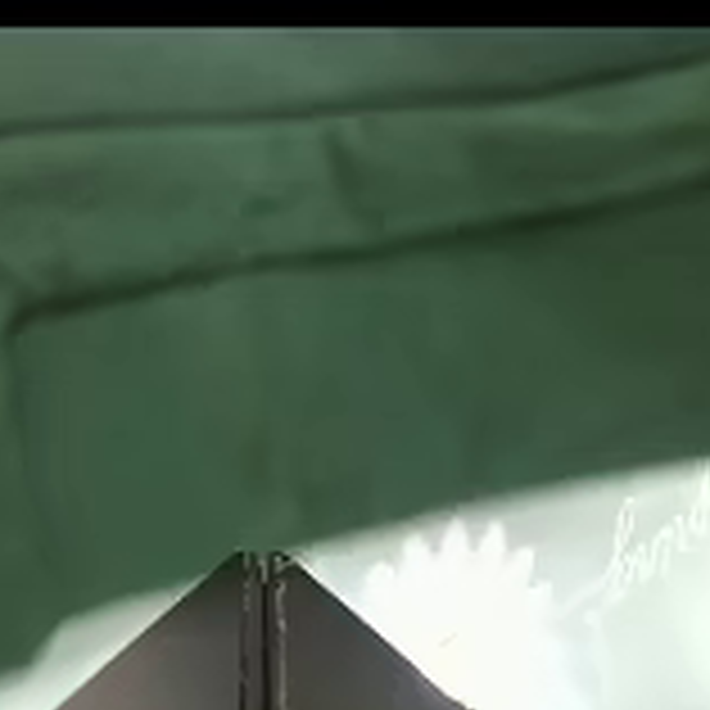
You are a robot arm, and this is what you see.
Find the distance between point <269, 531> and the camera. I'd say 0.334 meters.
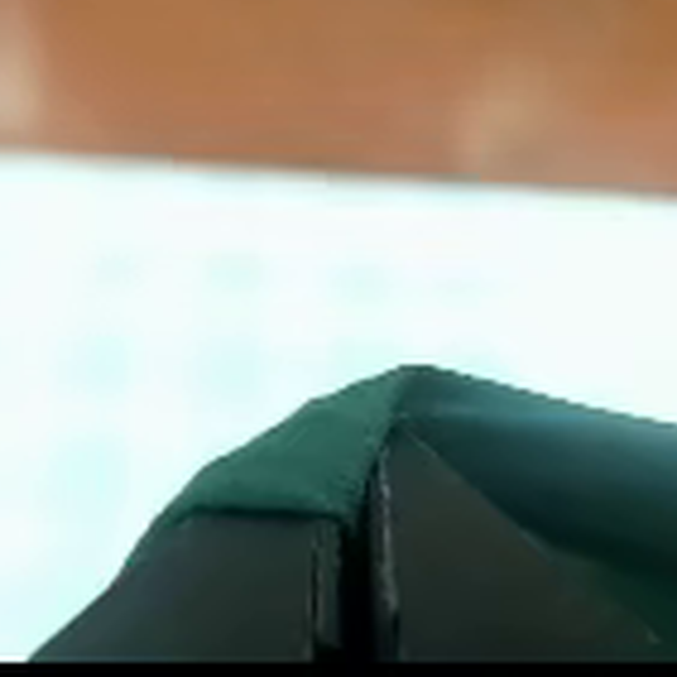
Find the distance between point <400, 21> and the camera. I'd say 0.890 meters.
